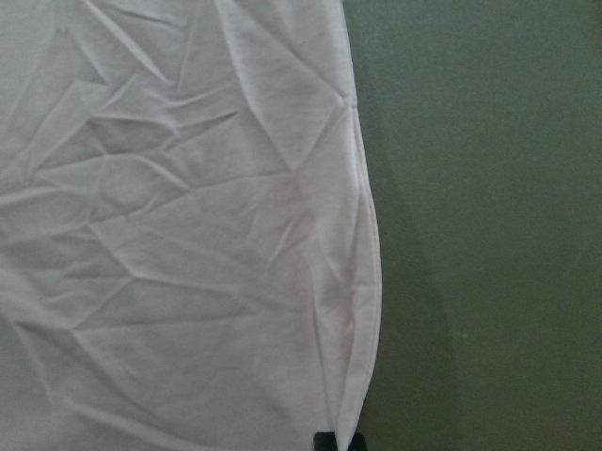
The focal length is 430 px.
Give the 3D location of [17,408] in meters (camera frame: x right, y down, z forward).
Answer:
(-0.110, 0.071, 0.167)

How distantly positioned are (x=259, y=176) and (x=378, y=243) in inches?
2.07

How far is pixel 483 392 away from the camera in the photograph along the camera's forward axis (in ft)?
0.52

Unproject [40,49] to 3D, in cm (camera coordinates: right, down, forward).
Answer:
(-10.7, -7.2, 17.8)

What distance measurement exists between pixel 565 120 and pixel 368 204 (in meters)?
0.08

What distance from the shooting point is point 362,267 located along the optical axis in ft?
0.53

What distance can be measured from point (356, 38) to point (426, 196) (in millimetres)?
68

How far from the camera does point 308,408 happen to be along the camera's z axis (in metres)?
0.16

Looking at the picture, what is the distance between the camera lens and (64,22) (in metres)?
0.18

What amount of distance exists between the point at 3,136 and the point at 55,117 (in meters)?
0.02

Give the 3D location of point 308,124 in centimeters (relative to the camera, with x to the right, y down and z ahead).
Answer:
(0.3, -3.9, 16.9)

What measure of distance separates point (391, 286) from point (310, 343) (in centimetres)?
3.7

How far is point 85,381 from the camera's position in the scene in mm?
166

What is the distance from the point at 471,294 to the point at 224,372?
97 mm

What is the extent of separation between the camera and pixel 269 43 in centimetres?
17.3

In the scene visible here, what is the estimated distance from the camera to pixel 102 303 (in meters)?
0.17

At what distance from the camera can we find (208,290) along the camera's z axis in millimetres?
166

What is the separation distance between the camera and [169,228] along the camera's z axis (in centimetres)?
16.9
